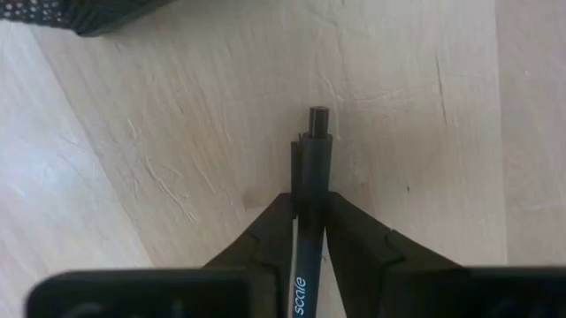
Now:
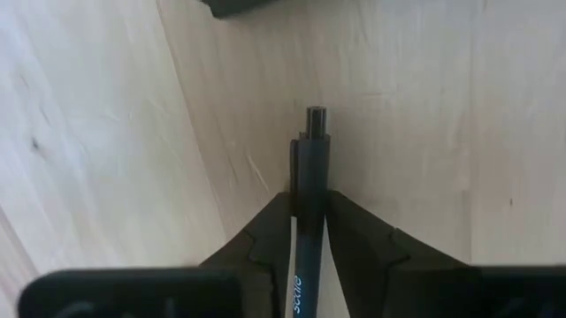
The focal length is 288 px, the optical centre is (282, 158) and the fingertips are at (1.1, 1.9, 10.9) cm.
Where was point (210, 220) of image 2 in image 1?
[124, 232]
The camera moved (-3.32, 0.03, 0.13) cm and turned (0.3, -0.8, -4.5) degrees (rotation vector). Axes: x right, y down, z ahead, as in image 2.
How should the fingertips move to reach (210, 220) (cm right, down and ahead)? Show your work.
Same point in image 1: (124, 232)
Lens distortion: small
With the camera's turn undone = (124, 232) rotated by (-0.3, 0.8, 4.5) degrees = (124, 221)
Shift in x = 124 - 210 = -86 px
Pixels from centre = 124 - 282 = -158 px
Depth = (focal length × move right - pixels from centre × move ahead) / shift = (288 × (-3.32) - (-158) × 0.13) / (-86) = (-956.16 - (-20.54)) / (-86) = -935.62 / (-86) = 10.9 cm
Right of the camera = (x - centre x) × depth / focal length = (210 - 282) × 10.9 / 288 = -2.7 cm
Down from the camera = (y - centre y) × depth / focal length = (220 - 158) × 10.9 / 288 = 2.3 cm
Offset = (right, down, depth) - fingertips = (-2.7, 2.3, 10.9) - (1.1, 1.9, 10.9) = (-3.8, 0.4, 0.0) cm
Is that point where the fingertips would close? maybe
